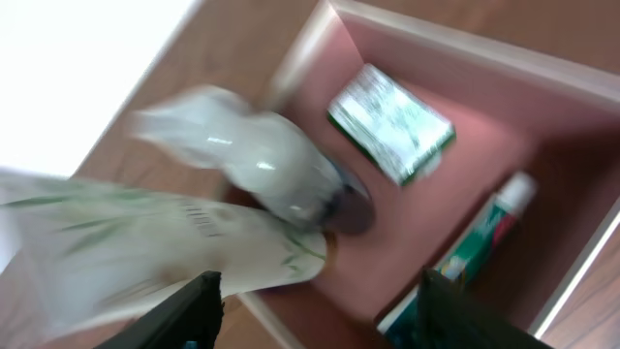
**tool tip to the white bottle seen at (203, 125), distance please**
Close to 7.9cm.

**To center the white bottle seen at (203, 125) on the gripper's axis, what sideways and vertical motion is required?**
The gripper should go 4.5cm to the left and 3.3cm up.

